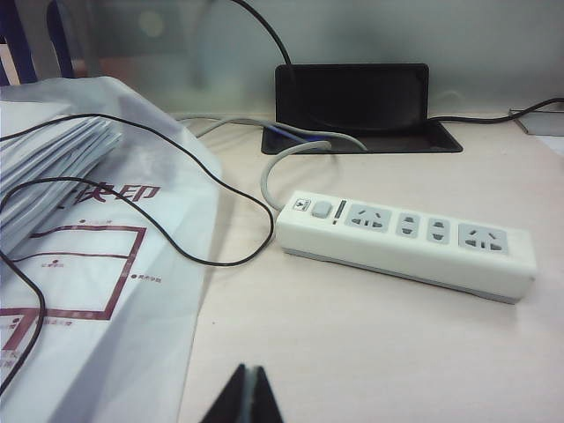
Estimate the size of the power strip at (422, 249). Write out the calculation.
Real size ≈ 19.0 cm
Endpoints: (277, 223), (535, 270)
Size in the image = √((535 - 277)² + (270 - 223)²) = 262 px
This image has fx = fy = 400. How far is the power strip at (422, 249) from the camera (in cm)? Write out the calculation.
Distance = focal length · real size / size in the image = 400 · 19.0 / 262 = 29.0 cm
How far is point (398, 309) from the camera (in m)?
0.294
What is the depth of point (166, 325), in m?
0.273
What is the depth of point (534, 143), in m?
0.541
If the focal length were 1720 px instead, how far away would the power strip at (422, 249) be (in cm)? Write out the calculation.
Distance = focal length · real size / size in the image = 1720 · 19.0 / 262 = 124.7 cm
